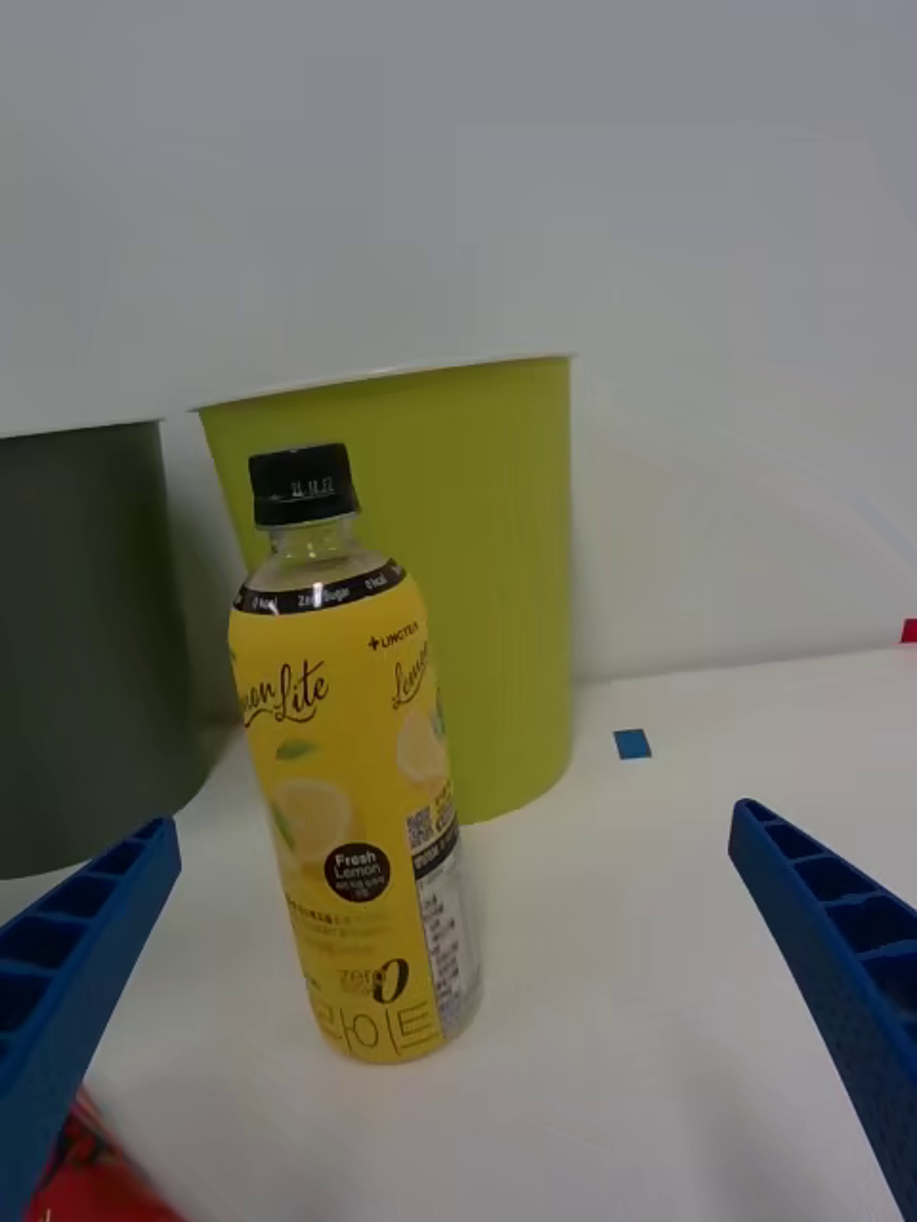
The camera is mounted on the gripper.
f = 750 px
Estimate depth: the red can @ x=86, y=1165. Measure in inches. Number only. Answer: 7.1
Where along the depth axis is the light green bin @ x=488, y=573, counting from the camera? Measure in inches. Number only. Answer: 14.0
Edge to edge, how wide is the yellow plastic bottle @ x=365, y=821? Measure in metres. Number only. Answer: 0.060
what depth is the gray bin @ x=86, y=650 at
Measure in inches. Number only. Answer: 15.5
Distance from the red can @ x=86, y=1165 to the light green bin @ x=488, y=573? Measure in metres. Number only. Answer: 0.255
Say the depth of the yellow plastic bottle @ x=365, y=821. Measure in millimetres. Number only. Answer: 225
